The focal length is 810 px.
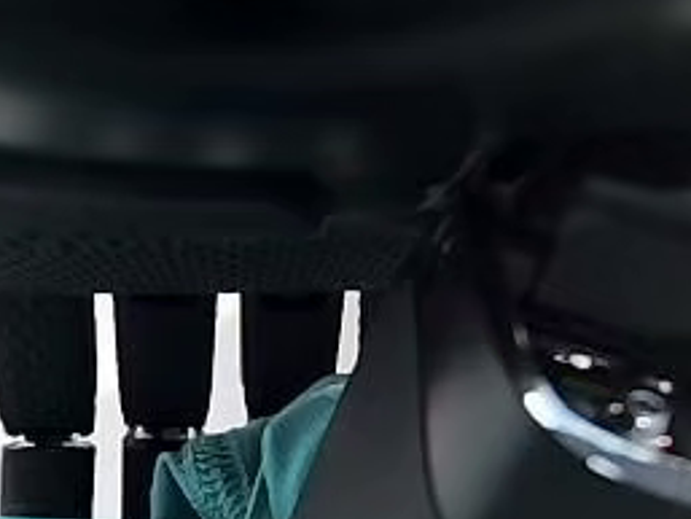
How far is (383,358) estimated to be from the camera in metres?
0.071

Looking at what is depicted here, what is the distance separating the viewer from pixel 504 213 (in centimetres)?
6.5

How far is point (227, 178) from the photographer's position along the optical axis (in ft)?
0.204

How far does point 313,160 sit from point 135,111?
0.013 meters

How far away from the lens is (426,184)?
6.5 cm

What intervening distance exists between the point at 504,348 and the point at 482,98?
17mm

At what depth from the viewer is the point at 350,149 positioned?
6.2 cm

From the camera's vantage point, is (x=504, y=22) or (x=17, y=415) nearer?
(x=504, y=22)

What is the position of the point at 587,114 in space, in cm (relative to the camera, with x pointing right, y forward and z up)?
(1.6, 6.3, 0.9)

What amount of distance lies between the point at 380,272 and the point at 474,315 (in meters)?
0.015

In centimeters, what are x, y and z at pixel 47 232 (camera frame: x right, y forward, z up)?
(-2.6, 7.2, 0.3)

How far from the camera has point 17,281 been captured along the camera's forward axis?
0.282 feet

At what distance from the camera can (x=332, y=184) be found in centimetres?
6.4

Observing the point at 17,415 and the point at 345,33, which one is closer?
the point at 345,33

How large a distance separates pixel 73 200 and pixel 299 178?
1.8 cm

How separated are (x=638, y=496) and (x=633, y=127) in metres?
0.026

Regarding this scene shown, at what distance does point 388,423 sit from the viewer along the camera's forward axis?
68 mm

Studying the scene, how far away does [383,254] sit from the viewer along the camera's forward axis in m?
0.074

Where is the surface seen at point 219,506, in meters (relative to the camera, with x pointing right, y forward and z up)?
(-0.017, 0.105, -0.033)

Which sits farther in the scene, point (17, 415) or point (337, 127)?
point (17, 415)
